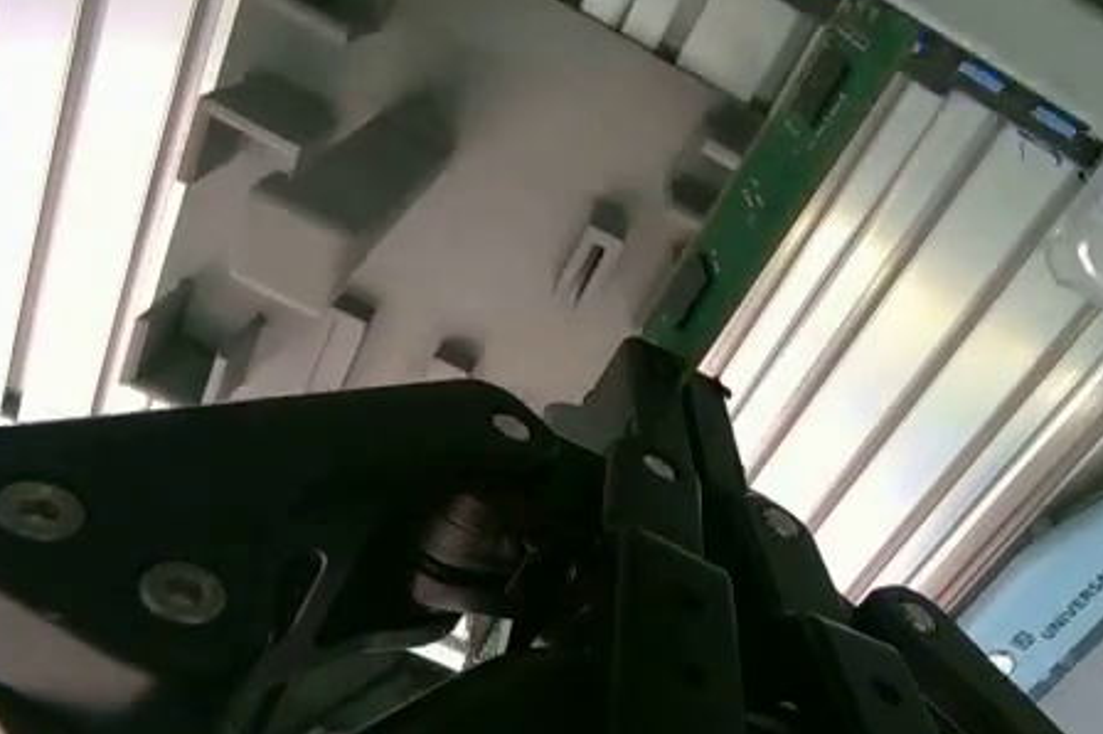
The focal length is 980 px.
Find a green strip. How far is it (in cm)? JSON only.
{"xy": [858, 57], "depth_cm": 16.1}
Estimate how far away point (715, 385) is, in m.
0.172
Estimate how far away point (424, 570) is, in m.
0.112
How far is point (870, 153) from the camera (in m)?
0.369
